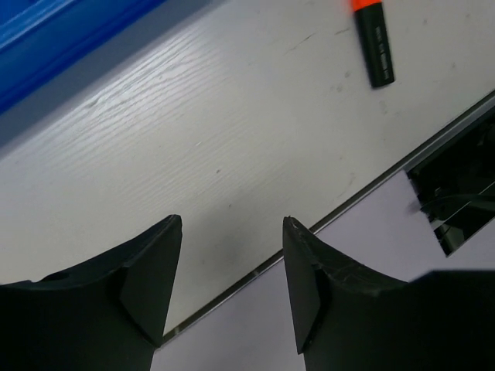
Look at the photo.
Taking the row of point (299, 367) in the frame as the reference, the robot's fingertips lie above it.
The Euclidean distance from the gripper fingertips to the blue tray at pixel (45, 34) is 6.4 inches.
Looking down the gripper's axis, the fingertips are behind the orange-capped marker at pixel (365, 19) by 8.5 inches.
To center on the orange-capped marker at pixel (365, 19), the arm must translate right.
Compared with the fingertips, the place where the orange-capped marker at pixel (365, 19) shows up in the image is higher.
